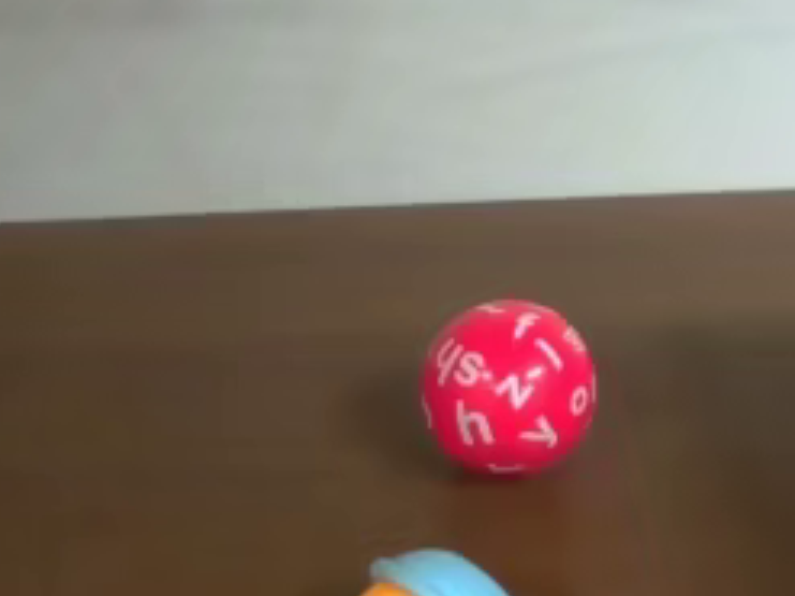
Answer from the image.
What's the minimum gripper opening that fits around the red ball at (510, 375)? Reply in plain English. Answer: I'd say 6 cm.
